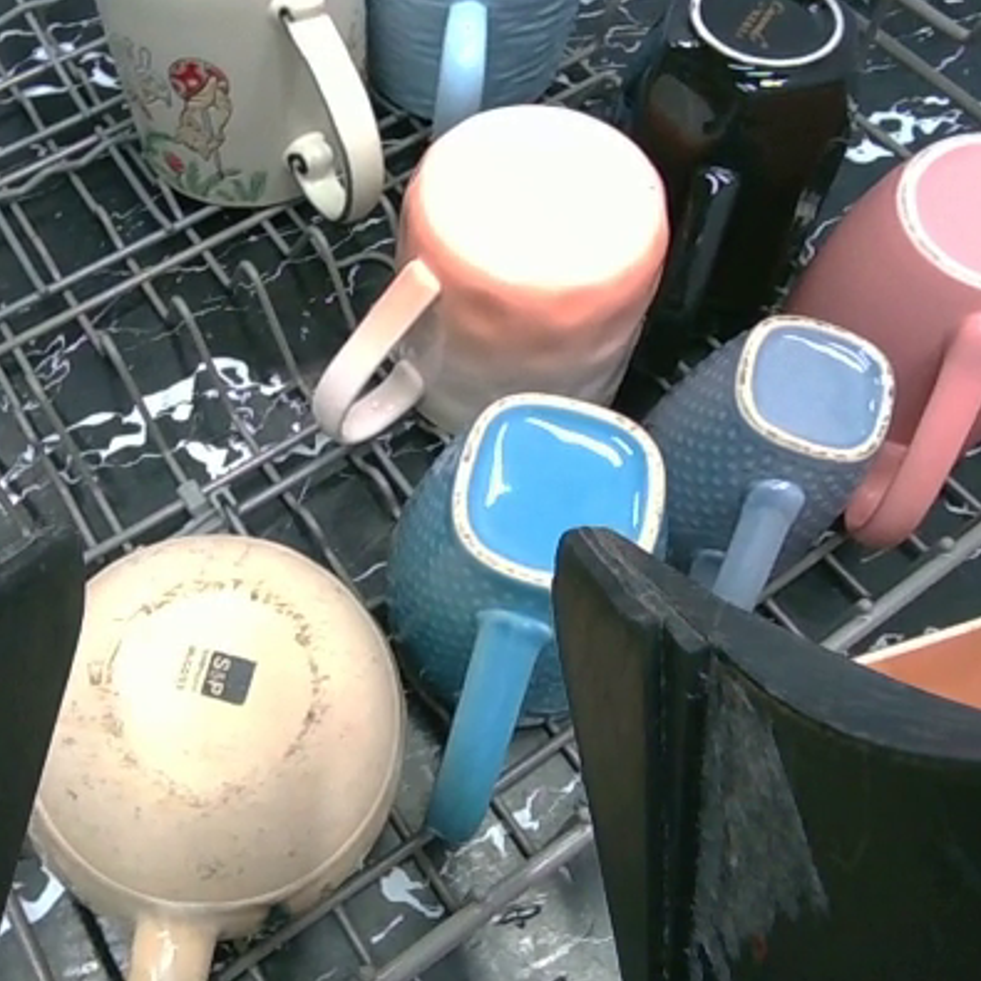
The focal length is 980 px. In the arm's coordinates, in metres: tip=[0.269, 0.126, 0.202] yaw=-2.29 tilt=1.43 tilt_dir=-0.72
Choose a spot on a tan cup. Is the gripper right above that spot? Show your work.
Tan cup: at (217, 786)
Spot straight below the gripper: (341, 708)
Offset right in the picture ≈ -0.027 m
Offset up in the picture ≈ -0.018 m
Picture right, in the arm's axes = (cos(yaw), sin(yaw)) = (cos(-2.29), sin(-2.29)) = (-0.659, -0.752)
Picture up, in the arm's axes = (-sin(yaw), cos(yaw)) = (0.752, -0.659)
Move = offset right × picture right + offset up × picture up = -0.027 × (-0.659, -0.752) + (-0.018) × (0.752, -0.659) = (0.004, 0.032) m
Goal = tip + move = (0.269, 0.126) + (0.004, 0.032) = (0.273, 0.158) m
Length of the move = √(0.004² + 0.032²) = 0.032 m
Lined up (within 0.02 m)? 0.032 ≥ 0.02, so no
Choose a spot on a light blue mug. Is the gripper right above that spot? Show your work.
Light blue mug: at (545, 468)
Spot straight below the gripper: (341, 708)
Offset right in the picture ≈ 0.050 m
Offset up in the picture ≈ 0.052 m
Picture right, in the arm's axes = (cos(yaw), sin(yaw)) = (cos(-2.29), sin(-2.29)) = (-0.659, -0.752)
Picture up, in the arm's axes = (-sin(yaw), cos(yaw)) = (0.752, -0.659)
Move = offset right × picture right + offset up × picture up = 0.050 × (-0.659, -0.752) + 0.052 × (0.752, -0.659) = (0.006, -0.072) m
Goal = tip + move = (0.269, 0.126) + (0.006, -0.072) = (0.275, 0.054) m
Length of the move = √(0.006² + (-0.072)²) = 0.072 m
Lined up (within 0.02 m)? 0.072 ≥ 0.02, so no
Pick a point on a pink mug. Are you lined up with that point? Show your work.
Pink mug: at (969, 262)
Spot straight below the gripper: (341, 708)
Offset right in the picture ≈ 0.173 m
Offset up in the picture ≈ 0.113 m
Picture right, in the arm's axes = (cos(yaw), sin(yaw)) = (cos(-2.29), sin(-2.29)) = (-0.659, -0.752)
Picture up, in the arm's axes = (-sin(yaw), cos(yaw)) = (0.752, -0.659)
Move = offset right × picture right + offset up × picture up = 0.173 × (-0.659, -0.752) + 0.113 × (0.752, -0.659) = (-0.029, -0.205) m
Goal = tip + move = (0.269, 0.126) + (-0.029, -0.205) = (0.240, -0.079) m
Length of the move = √((-0.029)² + (-0.205)²) = 0.207 m
Lined up (within 0.02 m)? 0.207 ≥ 0.02, so no
